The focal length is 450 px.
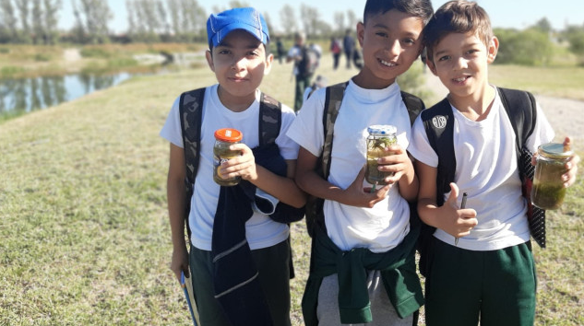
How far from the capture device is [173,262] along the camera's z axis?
7.48ft

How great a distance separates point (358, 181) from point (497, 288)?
2.54 feet

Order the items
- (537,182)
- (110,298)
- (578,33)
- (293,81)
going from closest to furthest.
(537,182), (110,298), (293,81), (578,33)

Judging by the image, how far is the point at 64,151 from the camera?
25.2 ft

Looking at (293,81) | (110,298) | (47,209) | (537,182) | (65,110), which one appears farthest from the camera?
(293,81)

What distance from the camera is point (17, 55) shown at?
39.8 metres

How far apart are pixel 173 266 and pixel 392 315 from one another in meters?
1.11

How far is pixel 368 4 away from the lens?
1.87m

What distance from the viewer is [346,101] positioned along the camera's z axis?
74.6 inches

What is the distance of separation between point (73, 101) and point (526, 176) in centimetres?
1593

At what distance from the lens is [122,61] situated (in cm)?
3969

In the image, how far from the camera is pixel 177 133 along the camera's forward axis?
2083mm

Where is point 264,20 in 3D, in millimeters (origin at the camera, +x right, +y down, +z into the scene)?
(-128, -665, 2118)

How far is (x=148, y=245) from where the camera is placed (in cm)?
447

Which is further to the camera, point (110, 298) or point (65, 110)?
point (65, 110)

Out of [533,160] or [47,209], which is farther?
[47,209]

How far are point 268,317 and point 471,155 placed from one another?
117 cm

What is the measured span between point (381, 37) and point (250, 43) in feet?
1.92

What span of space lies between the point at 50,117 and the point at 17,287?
8.95 meters

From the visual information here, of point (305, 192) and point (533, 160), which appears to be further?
point (305, 192)

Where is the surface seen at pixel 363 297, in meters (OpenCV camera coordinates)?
(0.28, 0.53, 1.72)

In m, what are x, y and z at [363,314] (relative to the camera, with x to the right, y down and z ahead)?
(0.28, 0.59, 1.72)

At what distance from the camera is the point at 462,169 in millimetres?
1829
